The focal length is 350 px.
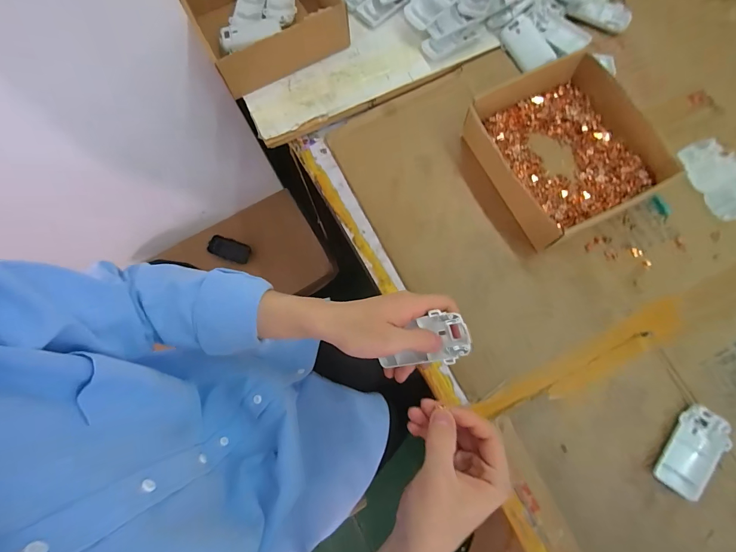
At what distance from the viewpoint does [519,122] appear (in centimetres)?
49.1

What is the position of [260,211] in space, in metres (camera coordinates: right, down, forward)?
(-0.287, -0.174, 0.942)

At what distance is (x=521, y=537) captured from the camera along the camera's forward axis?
15.15 inches

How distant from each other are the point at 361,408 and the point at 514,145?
1.404 feet

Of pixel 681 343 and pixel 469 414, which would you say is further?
pixel 681 343

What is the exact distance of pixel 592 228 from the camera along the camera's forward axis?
45.9 cm

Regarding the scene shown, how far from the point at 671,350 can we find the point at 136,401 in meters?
0.575

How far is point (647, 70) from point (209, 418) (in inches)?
30.98

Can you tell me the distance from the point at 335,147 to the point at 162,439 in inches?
16.60

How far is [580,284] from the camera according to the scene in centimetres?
44.8

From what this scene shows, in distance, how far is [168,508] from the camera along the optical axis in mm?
267

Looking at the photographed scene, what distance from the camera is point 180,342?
1.235ft

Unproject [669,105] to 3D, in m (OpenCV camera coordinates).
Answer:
(0.436, -0.246, 0.508)

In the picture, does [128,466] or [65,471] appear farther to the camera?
[128,466]

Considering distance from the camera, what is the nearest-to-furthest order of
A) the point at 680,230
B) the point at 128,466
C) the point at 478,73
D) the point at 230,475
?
1. the point at 128,466
2. the point at 230,475
3. the point at 680,230
4. the point at 478,73

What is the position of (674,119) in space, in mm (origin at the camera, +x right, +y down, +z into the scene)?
(435, -223, 500)

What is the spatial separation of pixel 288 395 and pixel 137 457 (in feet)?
0.610

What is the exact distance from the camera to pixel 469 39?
1.745ft

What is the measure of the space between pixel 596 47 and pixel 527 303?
1.340 feet

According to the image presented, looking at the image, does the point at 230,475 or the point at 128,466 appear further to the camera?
the point at 230,475

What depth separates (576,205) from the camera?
444 millimetres

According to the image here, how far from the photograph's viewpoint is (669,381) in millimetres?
407

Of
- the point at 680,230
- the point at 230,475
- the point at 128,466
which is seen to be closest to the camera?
the point at 128,466
